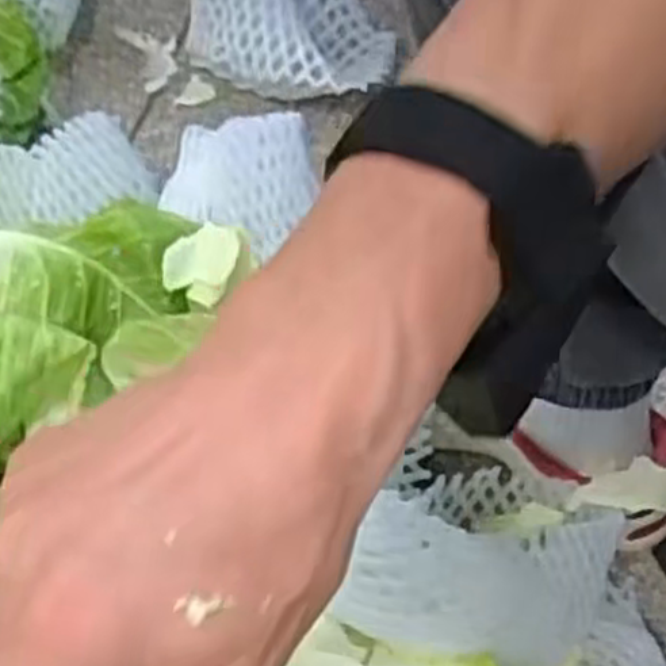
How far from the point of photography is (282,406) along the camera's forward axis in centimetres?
25.1

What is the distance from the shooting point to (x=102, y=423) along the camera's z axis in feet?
0.87

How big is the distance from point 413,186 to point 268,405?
6.6 centimetres

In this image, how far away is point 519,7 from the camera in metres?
0.30

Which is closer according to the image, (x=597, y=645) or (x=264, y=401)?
(x=264, y=401)

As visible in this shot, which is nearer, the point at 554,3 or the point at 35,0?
the point at 554,3

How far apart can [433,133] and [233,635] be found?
5.31 inches

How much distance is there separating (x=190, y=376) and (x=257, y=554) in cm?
4.9

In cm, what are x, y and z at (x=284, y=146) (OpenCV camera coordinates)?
(-2.8, -10.8, 65.9)

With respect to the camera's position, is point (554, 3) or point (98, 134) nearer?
point (554, 3)

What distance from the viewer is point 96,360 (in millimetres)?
594

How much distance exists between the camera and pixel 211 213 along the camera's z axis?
671 millimetres

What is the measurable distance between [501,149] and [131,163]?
475 millimetres

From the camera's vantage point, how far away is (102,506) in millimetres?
239

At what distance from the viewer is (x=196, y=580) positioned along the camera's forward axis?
23.4 centimetres

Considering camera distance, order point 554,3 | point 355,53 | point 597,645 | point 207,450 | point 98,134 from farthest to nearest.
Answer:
point 355,53
point 98,134
point 597,645
point 554,3
point 207,450

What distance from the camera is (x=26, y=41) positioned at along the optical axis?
86.2 cm

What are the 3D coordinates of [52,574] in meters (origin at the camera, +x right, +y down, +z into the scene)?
(-0.061, 0.053, 0.230)

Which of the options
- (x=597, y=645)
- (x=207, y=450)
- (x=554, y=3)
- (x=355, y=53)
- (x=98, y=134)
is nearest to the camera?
(x=207, y=450)

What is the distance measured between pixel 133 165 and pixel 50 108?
211 millimetres

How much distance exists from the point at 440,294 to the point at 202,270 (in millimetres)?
383

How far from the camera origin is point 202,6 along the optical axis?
83.8cm

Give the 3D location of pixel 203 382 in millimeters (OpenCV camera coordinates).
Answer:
(-31, 13, 261)
